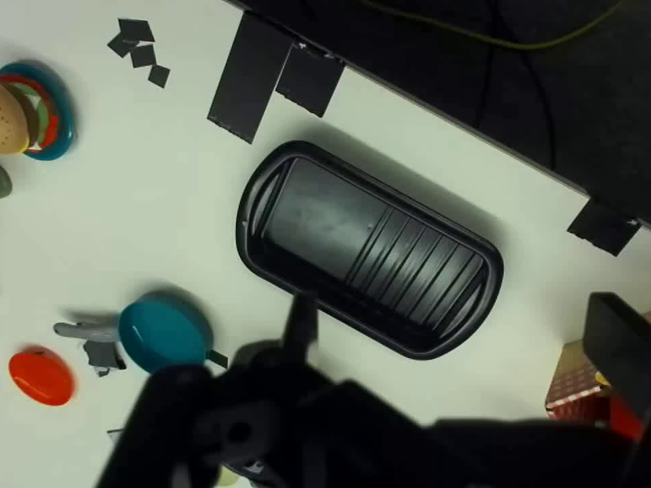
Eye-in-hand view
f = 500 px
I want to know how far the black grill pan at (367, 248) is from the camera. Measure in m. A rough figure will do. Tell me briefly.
The estimated depth of the black grill pan at (367, 248) from the camera is 0.49 m.

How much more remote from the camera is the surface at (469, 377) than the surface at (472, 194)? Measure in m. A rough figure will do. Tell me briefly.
Measured from the camera, the surface at (469, 377) sits behind the surface at (472, 194) by 0.08 m.

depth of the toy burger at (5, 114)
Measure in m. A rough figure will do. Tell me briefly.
Seen from the camera, the toy burger at (5, 114) lies at a depth of 0.48 m.

